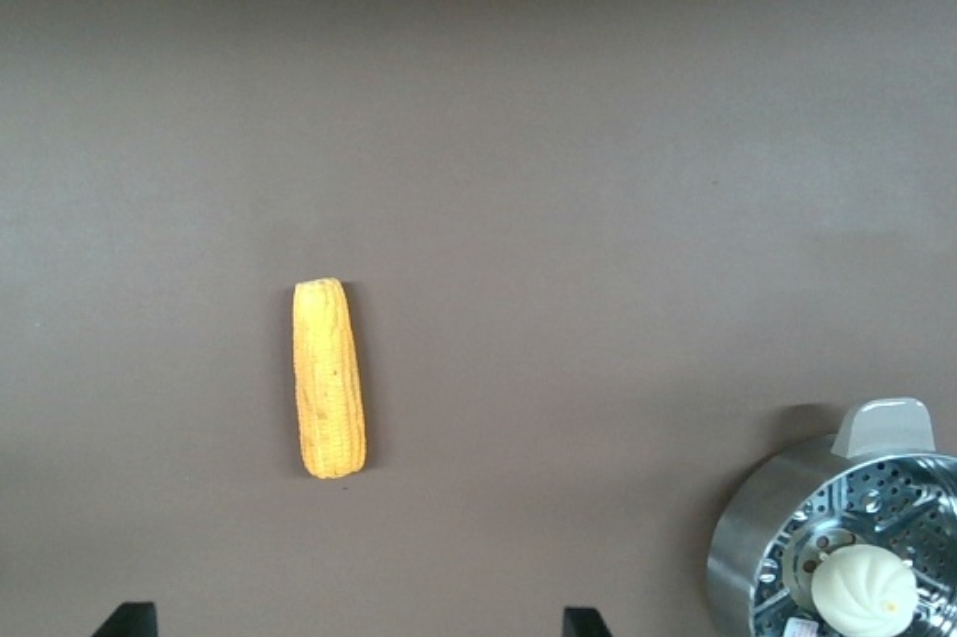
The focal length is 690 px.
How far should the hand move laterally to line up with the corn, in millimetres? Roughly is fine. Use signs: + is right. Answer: -48
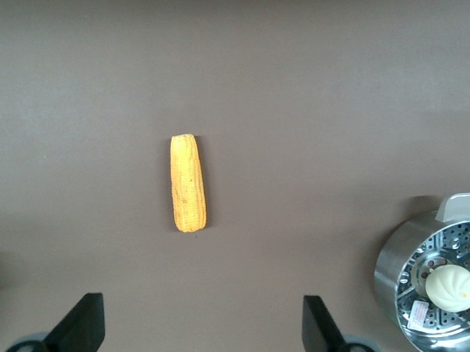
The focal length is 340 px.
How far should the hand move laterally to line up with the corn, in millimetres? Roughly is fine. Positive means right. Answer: -48
